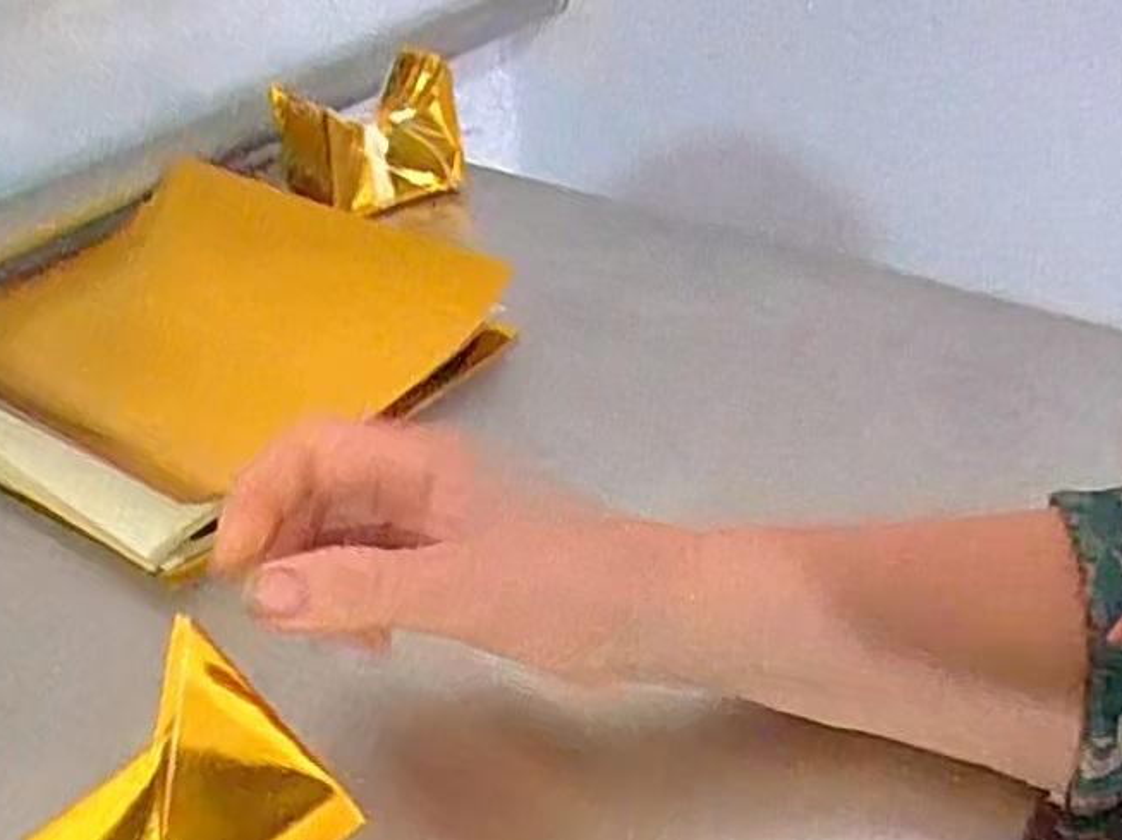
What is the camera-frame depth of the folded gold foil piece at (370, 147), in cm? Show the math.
Edge pixels: (281, 163), (458, 114)
Real span across the line of sight ≈ 11.1 cm
Span in pixels = sqrt((458 - 281)^2 + (163 - 114)^2) = 184 px
Focal length ≈ 1100 px
Distance = focal length * real span / span in pixels = 1100 * 11.1 / 184 = 66.4 cm
